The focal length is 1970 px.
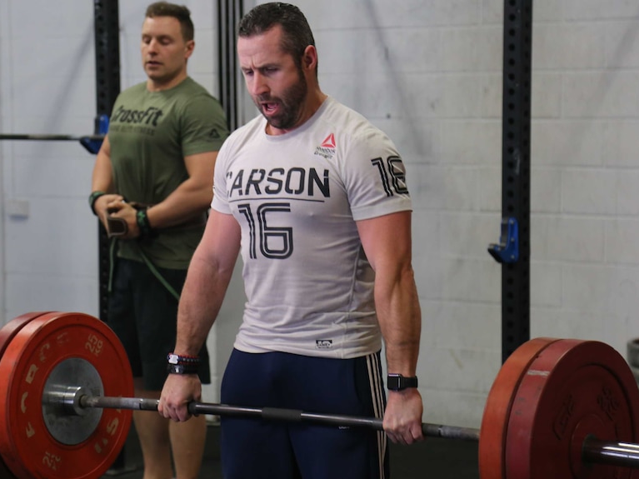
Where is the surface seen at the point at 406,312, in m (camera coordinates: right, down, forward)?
(0.16, 0.13, 3.61)

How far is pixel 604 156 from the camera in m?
6.70

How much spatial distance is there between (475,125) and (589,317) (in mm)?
799

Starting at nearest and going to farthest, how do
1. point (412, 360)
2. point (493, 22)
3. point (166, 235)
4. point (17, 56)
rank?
point (412, 360) < point (166, 235) < point (493, 22) < point (17, 56)

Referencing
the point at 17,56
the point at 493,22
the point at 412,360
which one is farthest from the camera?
the point at 17,56

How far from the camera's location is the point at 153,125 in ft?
18.7

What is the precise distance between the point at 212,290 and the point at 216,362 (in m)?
3.74

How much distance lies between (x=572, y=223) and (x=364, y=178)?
3.30 m

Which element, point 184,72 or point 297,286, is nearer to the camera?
point 297,286

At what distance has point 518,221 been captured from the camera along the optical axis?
539 cm

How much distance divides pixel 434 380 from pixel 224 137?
199 cm

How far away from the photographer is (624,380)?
3636 millimetres

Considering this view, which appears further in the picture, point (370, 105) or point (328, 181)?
point (370, 105)

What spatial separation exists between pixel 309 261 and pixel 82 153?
4.58 metres

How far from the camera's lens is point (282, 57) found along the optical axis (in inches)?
146

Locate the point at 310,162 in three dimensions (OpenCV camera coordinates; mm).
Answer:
(-17, -146, 3725)

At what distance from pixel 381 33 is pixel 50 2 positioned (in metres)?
1.69

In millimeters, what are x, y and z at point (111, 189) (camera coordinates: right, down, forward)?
(-652, -156, 6166)

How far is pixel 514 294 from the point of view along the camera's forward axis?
5.47 m

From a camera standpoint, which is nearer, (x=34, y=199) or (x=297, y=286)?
(x=297, y=286)

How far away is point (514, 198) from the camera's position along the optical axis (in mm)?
5396

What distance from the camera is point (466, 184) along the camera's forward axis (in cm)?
711

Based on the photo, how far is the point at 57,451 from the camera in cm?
429
